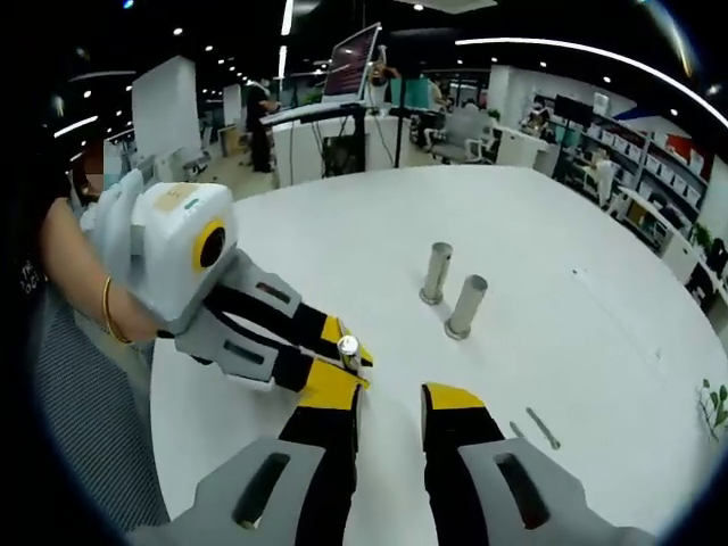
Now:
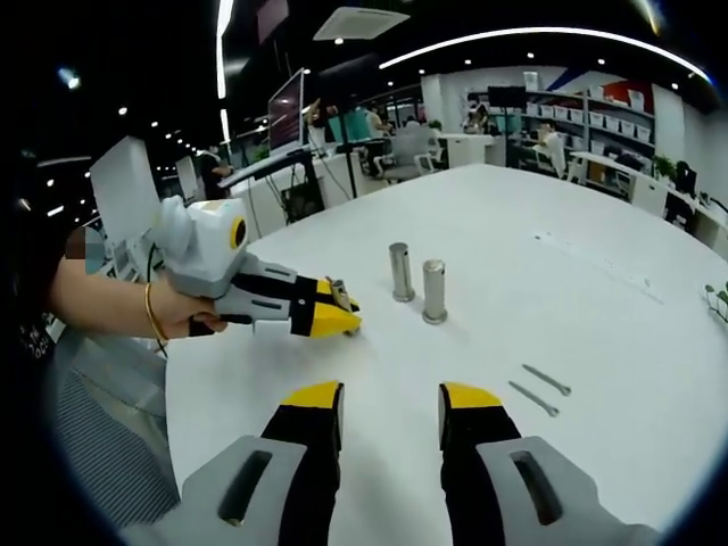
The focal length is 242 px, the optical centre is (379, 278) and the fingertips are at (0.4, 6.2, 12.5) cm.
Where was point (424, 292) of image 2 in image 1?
[455, 305]
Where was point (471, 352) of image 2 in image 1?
[483, 379]
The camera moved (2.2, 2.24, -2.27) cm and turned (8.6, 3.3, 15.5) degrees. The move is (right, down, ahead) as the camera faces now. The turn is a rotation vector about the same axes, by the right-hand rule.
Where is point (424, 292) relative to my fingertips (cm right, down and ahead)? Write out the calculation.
Same point in image 1: (455, 305)
Lens distortion: too large to triangulate
Depth by eye ~ 22.7 cm
Right of the camera = (x - centre x) * depth / focal length = (424 - 379) * 22.7 / 242 = 4.2 cm
Down from the camera = (y - centre y) * depth / focal length = (292 - 278) * 22.7 / 242 = 1.3 cm
From the fingertips = (right, down, depth) - fingertips = (4.2, 1.3, 22.7) - (0.4, 6.2, 12.5) = (3.8, -4.9, 10.2) cm
Between the fingers? no
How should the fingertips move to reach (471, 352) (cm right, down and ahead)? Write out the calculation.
Same point in image 1: (483, 379)
Lens distortion: too large to triangulate
Depth by eye ~ 19.8 cm
Right of the camera ~ 8.3 cm
Down from the camera ~ 6.6 cm
From the fingertips = (right, down, depth) - fingertips = (8.3, 6.6, 19.8) - (0.4, 6.2, 12.5) = (7.9, 0.4, 7.3) cm
Between the fingers? no
